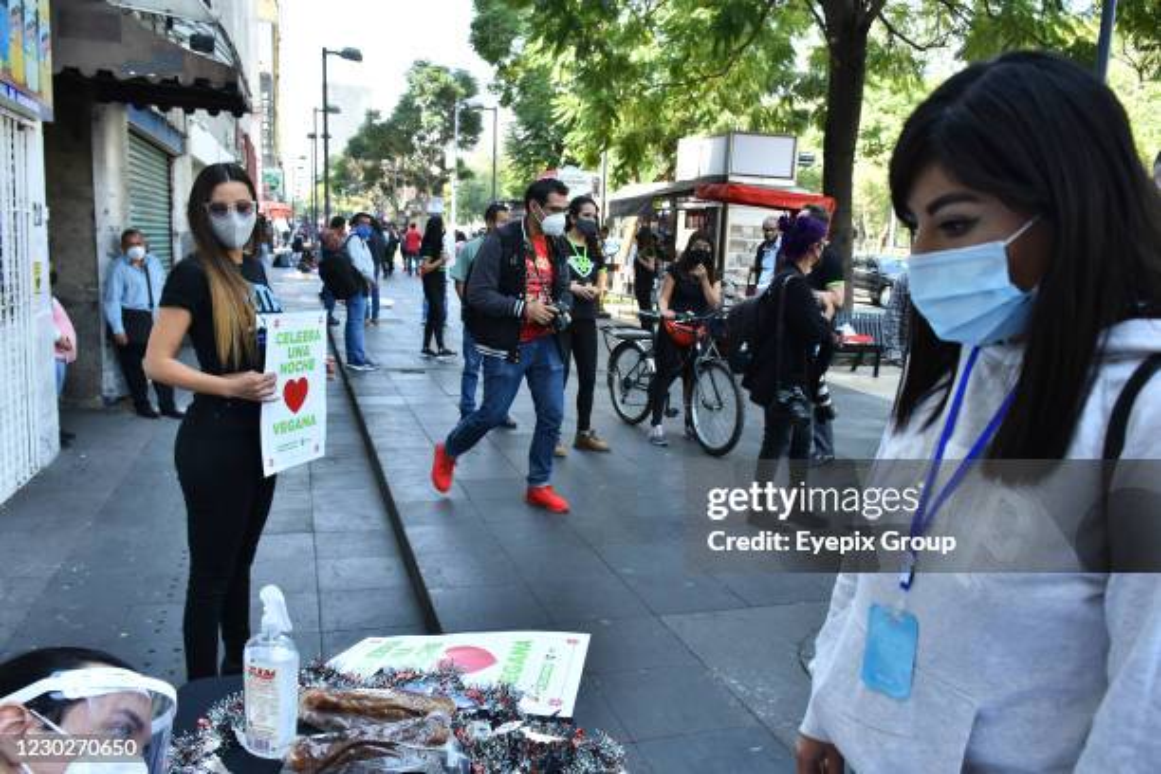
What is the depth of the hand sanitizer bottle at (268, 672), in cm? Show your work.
Edges: (271, 584), (271, 759)
Actual size ~ 35.9 cm
Size in pixels = 759 - 584 = 175 px
Focal length ~ 920 px
Distance from the camera = focal length * actual size / size in pixels = 920 * 35.9 / 175 = 188.7 cm
